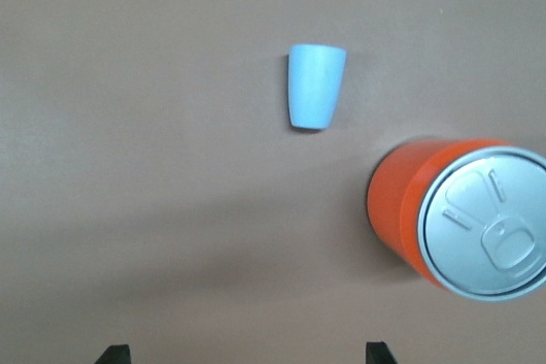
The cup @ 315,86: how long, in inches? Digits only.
5
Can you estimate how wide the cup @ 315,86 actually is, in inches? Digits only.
3
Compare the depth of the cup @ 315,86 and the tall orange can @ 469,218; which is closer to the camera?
tall orange can
